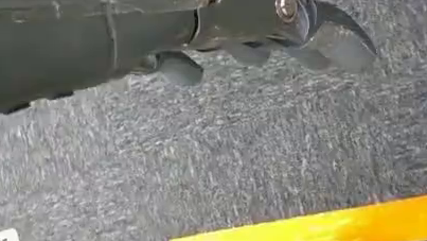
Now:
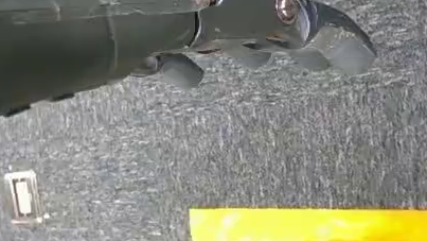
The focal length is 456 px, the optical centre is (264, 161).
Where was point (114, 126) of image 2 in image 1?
[89, 171]
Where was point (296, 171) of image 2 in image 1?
[265, 185]
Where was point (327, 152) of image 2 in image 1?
[291, 161]
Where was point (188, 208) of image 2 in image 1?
[168, 240]
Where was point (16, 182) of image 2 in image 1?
out of view
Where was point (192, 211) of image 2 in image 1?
out of view
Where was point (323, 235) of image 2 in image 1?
out of view
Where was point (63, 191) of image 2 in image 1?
out of view
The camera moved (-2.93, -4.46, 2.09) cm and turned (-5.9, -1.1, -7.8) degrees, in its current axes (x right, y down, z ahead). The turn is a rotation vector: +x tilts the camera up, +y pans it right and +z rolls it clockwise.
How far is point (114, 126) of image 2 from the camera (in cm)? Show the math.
Same point in image 1: (89, 171)
Lens distortion: small
Corrected for the turn = (89, 171) rotated by (5.9, 1.1, 7.8) degrees = (101, 101)
Parallax in y = 101 - 126 = -25 px
Pixels from centre = 101 - 161 = -60 px
Depth = (focal length * move down - pixels from centre * move ahead) / parallax = (456 * (-4.46) - (-60) * 2.09) / (-25) = (-2033.76 - (-125.4)) / (-25) = -1908.36 / (-25) = 76.3 cm
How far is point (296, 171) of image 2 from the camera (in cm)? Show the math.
Same point in image 1: (265, 185)
Lens distortion: small
Corrected for the turn = (265, 185) rotated by (5.9, 1.1, 7.8) degrees = (274, 139)
Parallax in y = 139 - 171 = -32 px
Pixels from centre = 139 - 161 = -22 px
Depth = (focal length * move down - pixels from centre * move ahead) / parallax = (456 * (-4.46) - (-22) * 2.09) / (-32) = (-2033.76 - (-45.98)) / (-32) = -1987.78 / (-32) = 62.1 cm
